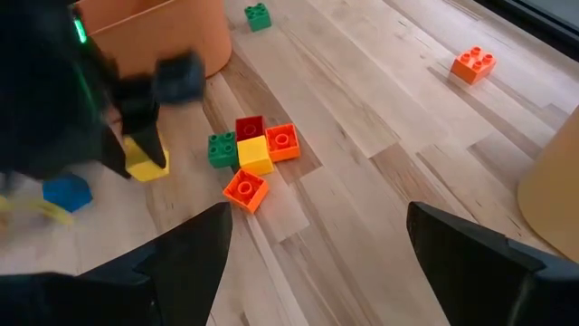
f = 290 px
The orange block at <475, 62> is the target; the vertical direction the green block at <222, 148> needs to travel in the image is up.
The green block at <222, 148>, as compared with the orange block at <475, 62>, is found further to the left in the image.
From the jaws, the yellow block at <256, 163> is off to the left as seen in the photo.
